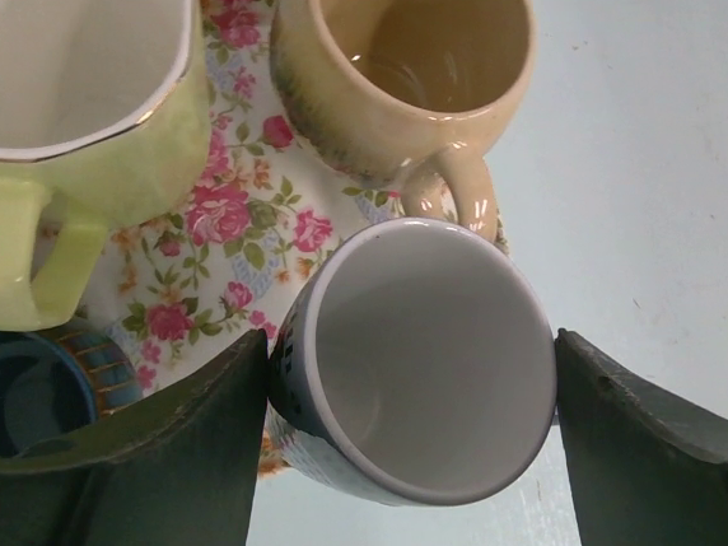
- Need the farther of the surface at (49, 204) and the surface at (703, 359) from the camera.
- The surface at (703, 359) is the farther one.
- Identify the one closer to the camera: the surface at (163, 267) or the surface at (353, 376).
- Going with the surface at (353, 376).
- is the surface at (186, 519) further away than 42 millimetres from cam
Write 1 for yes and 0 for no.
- 1
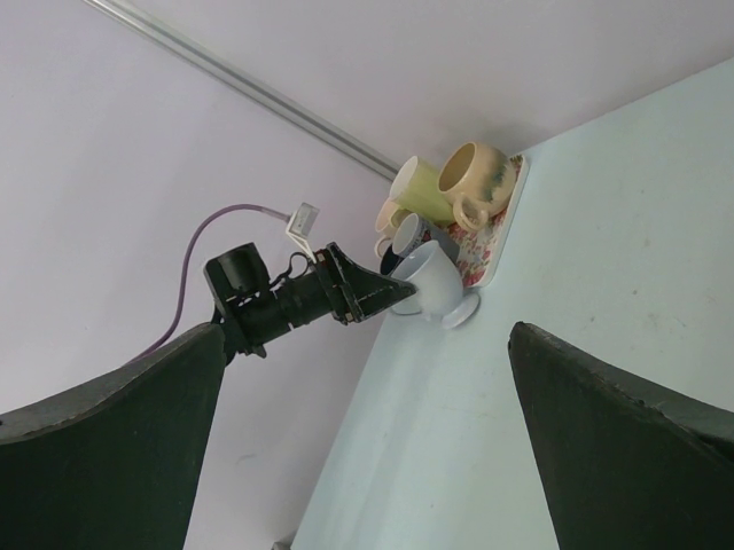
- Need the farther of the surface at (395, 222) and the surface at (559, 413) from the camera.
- The surface at (395, 222) is the farther one.
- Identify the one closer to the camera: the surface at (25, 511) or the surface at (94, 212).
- Going with the surface at (25, 511).
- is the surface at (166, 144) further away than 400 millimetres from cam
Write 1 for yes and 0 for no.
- 1
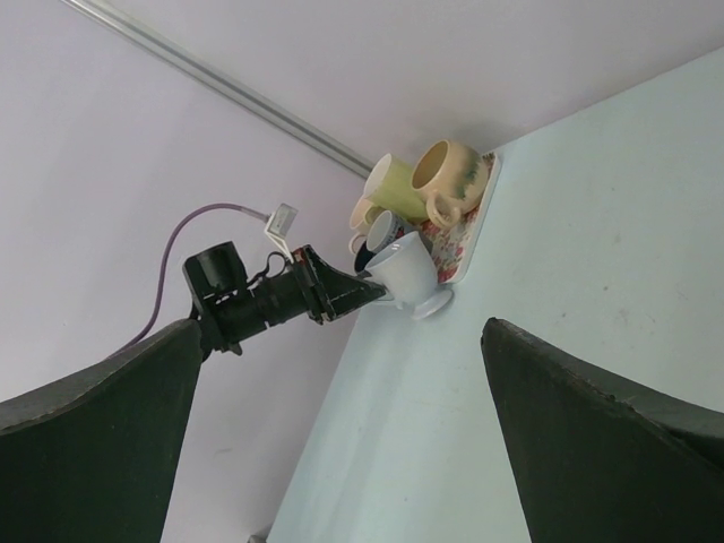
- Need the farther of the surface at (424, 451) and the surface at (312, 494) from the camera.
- The surface at (312, 494) is the farther one.
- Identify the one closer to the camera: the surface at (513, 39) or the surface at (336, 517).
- Going with the surface at (513, 39).
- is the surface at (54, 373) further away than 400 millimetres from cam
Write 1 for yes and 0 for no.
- 1
